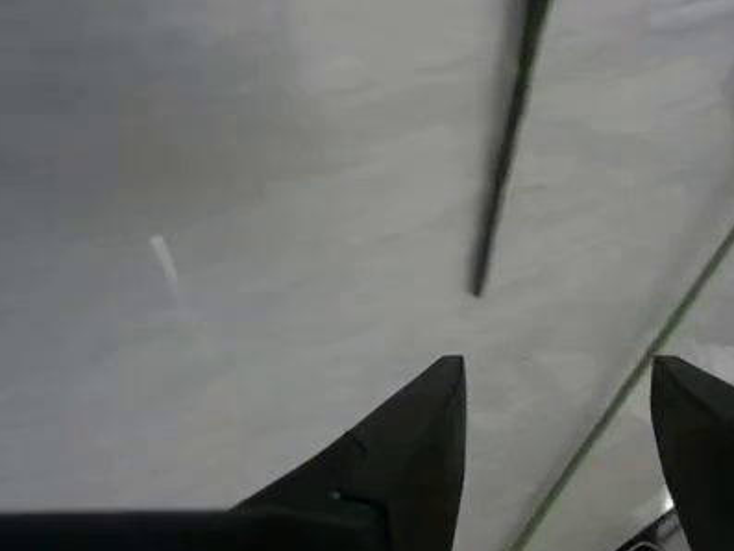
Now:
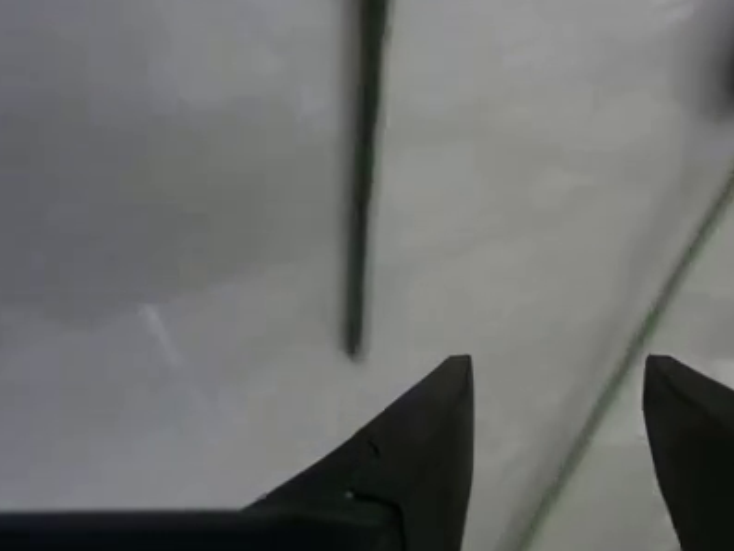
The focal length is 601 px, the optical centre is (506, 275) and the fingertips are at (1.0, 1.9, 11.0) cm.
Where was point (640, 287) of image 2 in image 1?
[680, 273]
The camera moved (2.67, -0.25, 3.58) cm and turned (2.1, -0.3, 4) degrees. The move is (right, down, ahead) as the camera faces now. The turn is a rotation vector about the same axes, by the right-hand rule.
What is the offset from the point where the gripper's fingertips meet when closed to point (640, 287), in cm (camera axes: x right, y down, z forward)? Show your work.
In image 1: (680, 273)
Lens distortion: small
With the camera's turn undone = (680, 273) rotated by (-2.1, 0.3, -4) degrees = (684, 283)
Disparity in x = 684 − 640 = 44 px
Pixels from centre = 684 − 506 = 178 px
Depth = (focal length × move right − pixels from centre × move ahead) ÷ disparity = (601 × 2.67 − 178 × 3.58) ÷ 44 = (1604.67 − 637.24) ÷ 44 = 967.43 ÷ 44 = 22.0 cm
Right of the camera = (x − centre x) × depth ÷ focal length = (640 − 506) × 22.0 ÷ 601 = 4.9 cm
Down from the camera = (y − centre y) × depth ÷ focal length = (287 − 275) × 22.0 ÷ 601 = 0.4 cm
Offset = (right, down, depth) − fingertips = (4.9, 0.4, 22.0) − (1.0, 1.9, 11.0) = (3.9, -1.5, 11.0) cm
Between the fingers? no
